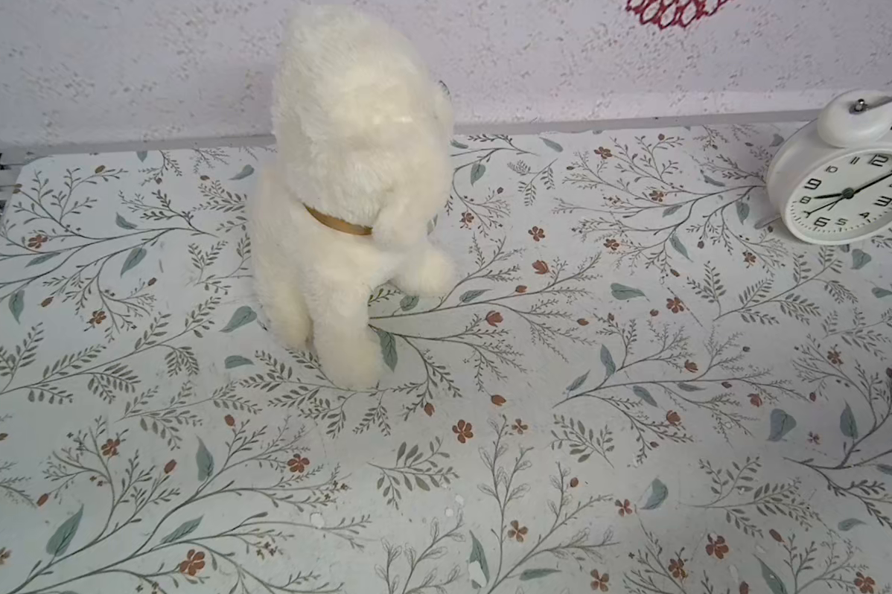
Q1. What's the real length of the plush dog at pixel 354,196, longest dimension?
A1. 24 centimetres

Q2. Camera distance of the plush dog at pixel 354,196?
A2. 28 centimetres

